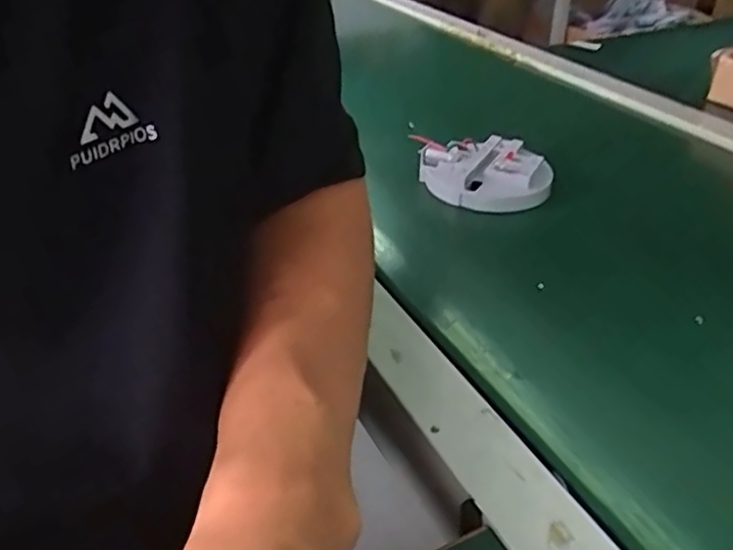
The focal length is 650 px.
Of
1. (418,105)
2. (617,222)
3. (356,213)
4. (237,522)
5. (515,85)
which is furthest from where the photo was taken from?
(418,105)

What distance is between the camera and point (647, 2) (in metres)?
1.84

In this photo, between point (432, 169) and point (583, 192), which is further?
point (583, 192)

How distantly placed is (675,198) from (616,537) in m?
0.53

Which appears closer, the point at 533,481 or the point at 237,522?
the point at 237,522

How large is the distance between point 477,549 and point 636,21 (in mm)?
1926

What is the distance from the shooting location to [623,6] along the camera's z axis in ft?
6.22

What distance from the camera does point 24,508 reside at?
220 mm

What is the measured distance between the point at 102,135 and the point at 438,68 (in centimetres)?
98.9

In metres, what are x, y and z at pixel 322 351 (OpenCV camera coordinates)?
(-0.020, 0.034, 0.284)

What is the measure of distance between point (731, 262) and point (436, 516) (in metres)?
0.55

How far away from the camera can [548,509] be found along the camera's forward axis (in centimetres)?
27.3

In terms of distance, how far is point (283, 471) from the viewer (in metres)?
0.22

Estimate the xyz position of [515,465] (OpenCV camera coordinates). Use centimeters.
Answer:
(6.7, 8.7, 29.3)

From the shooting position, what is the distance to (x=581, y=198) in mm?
847

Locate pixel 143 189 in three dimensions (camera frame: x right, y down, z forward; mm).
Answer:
(-72, -28, 210)

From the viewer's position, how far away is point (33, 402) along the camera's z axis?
213 mm

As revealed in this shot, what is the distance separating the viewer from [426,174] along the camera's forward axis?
537 millimetres

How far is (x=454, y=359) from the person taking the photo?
0.35m

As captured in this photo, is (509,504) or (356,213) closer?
(509,504)

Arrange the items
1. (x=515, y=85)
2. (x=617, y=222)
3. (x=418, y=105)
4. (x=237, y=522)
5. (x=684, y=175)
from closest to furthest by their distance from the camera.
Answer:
(x=237, y=522)
(x=684, y=175)
(x=617, y=222)
(x=515, y=85)
(x=418, y=105)

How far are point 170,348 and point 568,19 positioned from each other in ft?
6.04

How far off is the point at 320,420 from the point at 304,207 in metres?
0.11
